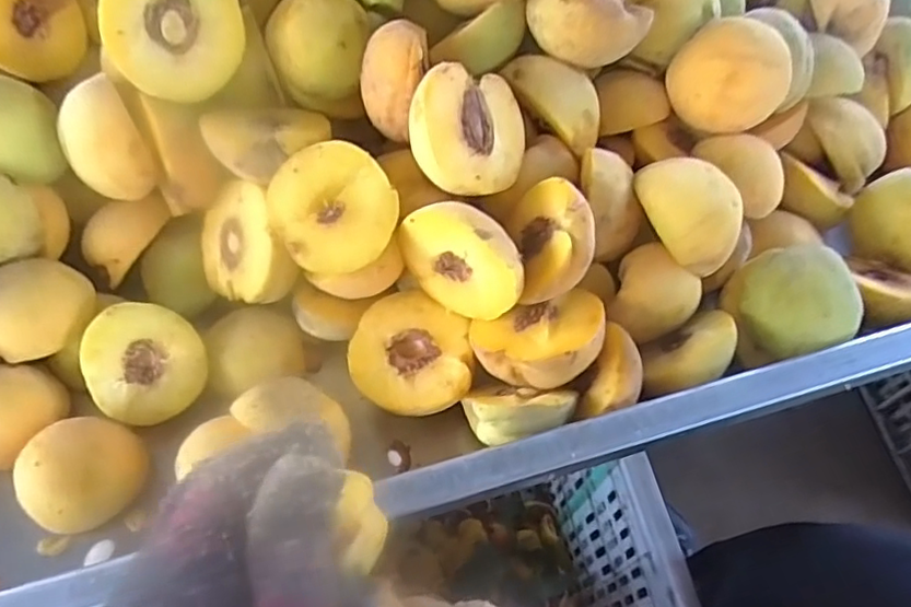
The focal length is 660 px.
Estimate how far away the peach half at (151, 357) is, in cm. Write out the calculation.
Opposite edges: (78, 362), (208, 362)
Real size ≈ 7.8 cm
Size in pixels = 208 − 78 = 130 px
Distance from the camera = focal length × real size / size in pixels = 660 × 7.8 / 130 = 39.6 cm
